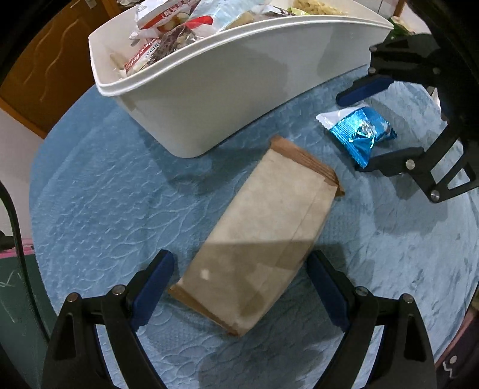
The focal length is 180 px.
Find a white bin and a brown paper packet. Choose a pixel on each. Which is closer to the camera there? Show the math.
White bin: at (227, 89), depth ≈ 7.7 cm
Brown paper packet: at (263, 236), depth ≈ 10.4 cm
Depths: 7.7 < 10.4
Answer: white bin
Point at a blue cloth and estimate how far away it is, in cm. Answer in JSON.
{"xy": [104, 194], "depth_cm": 13.0}
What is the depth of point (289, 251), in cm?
10.2
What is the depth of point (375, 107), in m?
0.14
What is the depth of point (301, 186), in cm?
10.9
